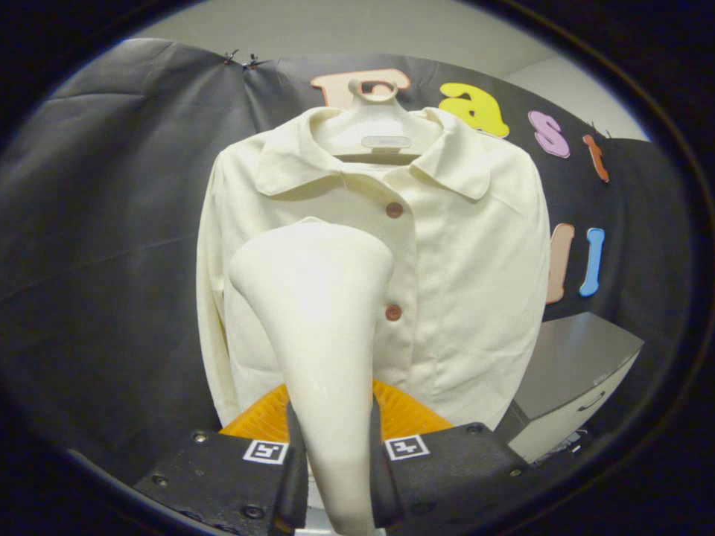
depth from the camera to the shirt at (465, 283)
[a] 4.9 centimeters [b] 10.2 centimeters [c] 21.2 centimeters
c
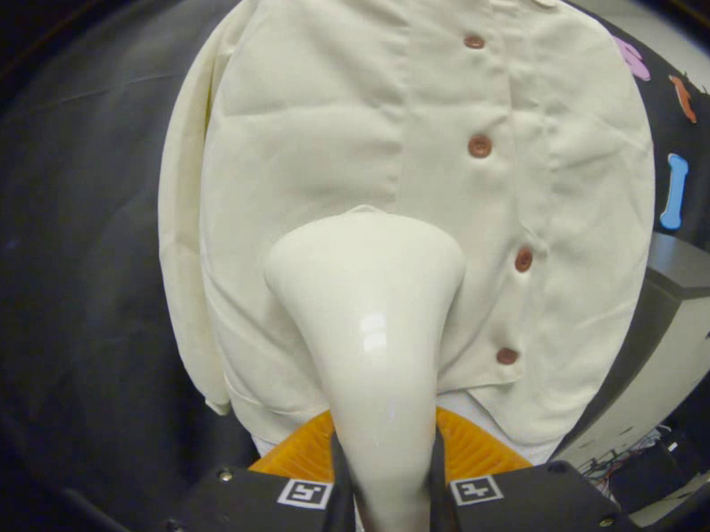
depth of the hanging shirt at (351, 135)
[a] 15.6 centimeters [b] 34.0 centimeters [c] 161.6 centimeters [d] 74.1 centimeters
a
